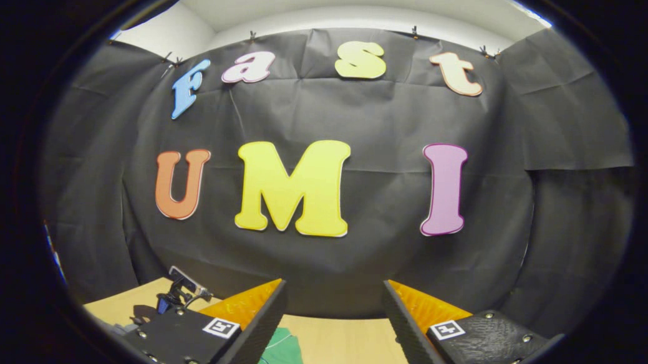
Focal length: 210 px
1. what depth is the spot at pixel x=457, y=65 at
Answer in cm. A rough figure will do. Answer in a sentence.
In this image, the depth of the spot at pixel x=457, y=65 is roughly 56 cm.
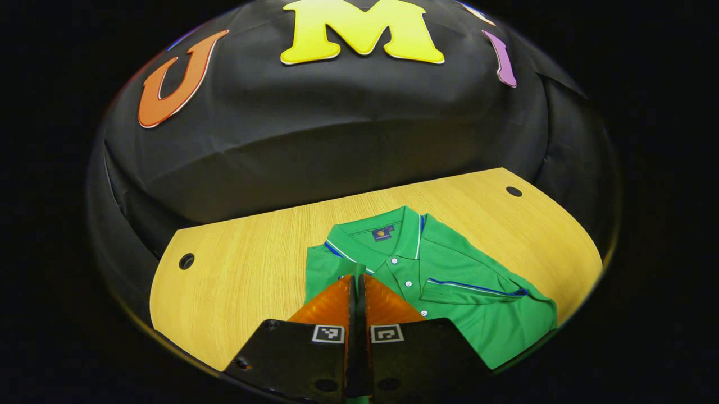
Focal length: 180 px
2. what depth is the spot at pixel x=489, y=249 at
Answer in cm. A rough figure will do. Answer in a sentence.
In this image, the depth of the spot at pixel x=489, y=249 is roughly 22 cm.
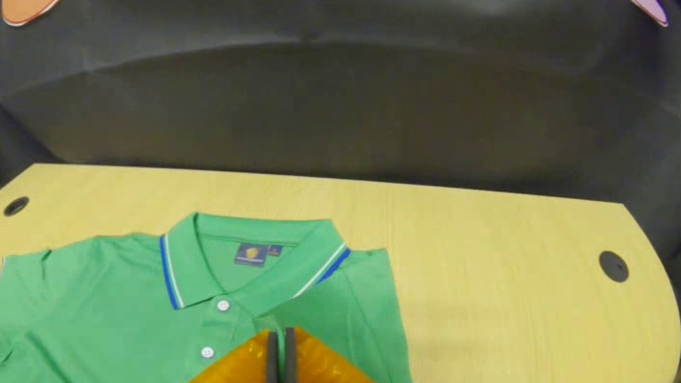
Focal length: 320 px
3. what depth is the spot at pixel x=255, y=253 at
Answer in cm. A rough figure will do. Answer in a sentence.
In this image, the depth of the spot at pixel x=255, y=253 is roughly 27 cm.
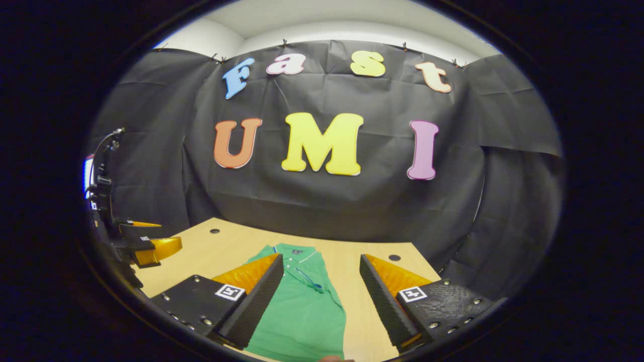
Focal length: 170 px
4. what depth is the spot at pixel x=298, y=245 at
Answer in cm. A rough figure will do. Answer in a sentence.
In this image, the depth of the spot at pixel x=298, y=245 is roughly 64 cm.
